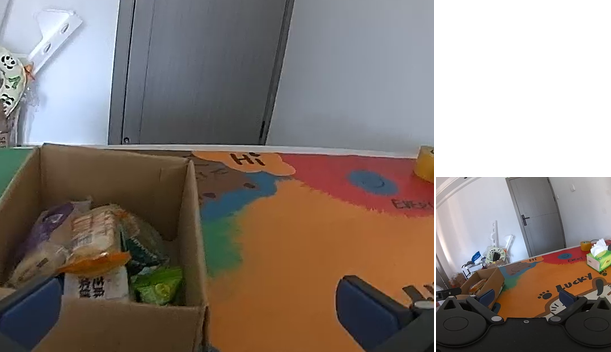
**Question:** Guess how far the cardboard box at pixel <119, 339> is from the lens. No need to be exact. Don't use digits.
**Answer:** twenty-four centimetres

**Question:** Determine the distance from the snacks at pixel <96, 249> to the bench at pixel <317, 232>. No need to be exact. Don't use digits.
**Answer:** thirty-three centimetres

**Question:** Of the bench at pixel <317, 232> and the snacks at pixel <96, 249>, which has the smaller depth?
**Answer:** the snacks

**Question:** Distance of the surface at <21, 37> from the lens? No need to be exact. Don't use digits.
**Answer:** one hundred seventy-four centimetres

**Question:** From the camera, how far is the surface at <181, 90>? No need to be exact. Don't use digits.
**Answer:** two hundred thirteen centimetres

